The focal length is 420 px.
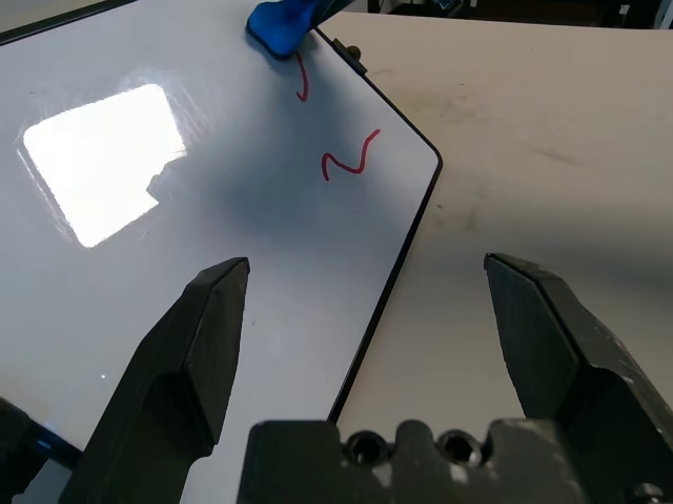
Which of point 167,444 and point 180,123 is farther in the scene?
point 180,123

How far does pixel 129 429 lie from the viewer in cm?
6.6

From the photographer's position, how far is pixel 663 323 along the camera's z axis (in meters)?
0.21

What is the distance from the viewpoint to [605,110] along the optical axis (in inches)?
15.06

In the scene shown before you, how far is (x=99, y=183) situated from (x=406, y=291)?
0.16 meters

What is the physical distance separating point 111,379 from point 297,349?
0.07 meters

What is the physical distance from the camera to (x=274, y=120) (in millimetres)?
232

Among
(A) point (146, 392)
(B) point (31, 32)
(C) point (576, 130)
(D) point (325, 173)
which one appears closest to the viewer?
(A) point (146, 392)

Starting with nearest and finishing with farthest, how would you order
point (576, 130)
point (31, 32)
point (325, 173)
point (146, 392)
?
1. point (146, 392)
2. point (31, 32)
3. point (325, 173)
4. point (576, 130)

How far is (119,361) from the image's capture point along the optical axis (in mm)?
138

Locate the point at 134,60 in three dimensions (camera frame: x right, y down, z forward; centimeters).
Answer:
(-9.4, -9.0, 19.1)

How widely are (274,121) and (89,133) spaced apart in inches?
3.79

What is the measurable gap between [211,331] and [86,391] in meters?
0.07

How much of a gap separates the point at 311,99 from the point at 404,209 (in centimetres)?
9.1

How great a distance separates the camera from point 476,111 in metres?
0.40

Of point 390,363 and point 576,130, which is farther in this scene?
point 576,130

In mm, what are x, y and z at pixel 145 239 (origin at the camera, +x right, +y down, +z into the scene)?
(-74, -6, 160)

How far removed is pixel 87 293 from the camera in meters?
0.14

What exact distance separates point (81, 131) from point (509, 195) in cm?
26.2

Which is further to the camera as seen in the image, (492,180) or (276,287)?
(492,180)

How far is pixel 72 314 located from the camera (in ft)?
0.44

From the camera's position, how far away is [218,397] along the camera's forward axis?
0.302 feet

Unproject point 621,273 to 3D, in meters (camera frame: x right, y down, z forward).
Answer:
(0.164, 0.011, 0.236)
